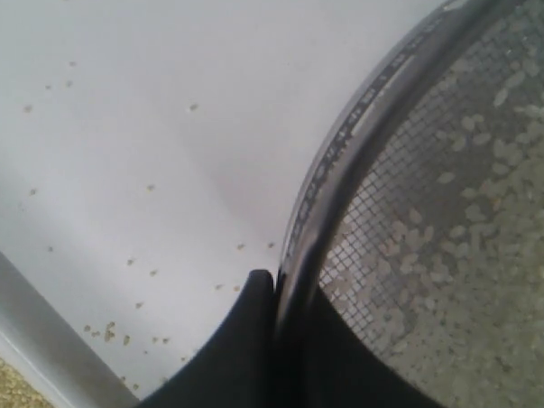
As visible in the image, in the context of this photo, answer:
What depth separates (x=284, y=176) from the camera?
14.1 cm

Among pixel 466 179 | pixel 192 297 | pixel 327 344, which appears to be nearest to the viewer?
pixel 327 344

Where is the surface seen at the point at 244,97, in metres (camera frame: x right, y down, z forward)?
(-0.009, -0.033, 0.135)

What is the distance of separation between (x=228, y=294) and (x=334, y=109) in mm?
70

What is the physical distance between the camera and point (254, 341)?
83 mm

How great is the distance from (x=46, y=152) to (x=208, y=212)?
0.170 feet

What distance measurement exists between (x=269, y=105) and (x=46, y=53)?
66 mm

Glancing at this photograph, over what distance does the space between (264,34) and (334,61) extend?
22mm

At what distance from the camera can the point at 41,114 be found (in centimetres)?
13.2

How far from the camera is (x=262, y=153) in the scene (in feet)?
0.455

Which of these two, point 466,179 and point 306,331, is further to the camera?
point 466,179

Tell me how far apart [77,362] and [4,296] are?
0.032 metres

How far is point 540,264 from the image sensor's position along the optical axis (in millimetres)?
138

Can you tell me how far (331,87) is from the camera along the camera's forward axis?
0.443 ft

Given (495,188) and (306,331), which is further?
(495,188)

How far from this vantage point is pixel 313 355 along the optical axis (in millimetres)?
78

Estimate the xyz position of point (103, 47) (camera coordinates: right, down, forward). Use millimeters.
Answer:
(-49, -46, 129)

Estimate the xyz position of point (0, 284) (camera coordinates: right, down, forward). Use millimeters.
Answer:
(-86, 26, 144)

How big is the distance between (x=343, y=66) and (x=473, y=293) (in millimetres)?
80

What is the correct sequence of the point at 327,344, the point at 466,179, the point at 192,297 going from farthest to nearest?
the point at 192,297 → the point at 466,179 → the point at 327,344

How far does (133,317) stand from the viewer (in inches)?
5.89

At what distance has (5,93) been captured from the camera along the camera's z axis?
5.14 inches

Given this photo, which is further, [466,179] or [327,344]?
[466,179]
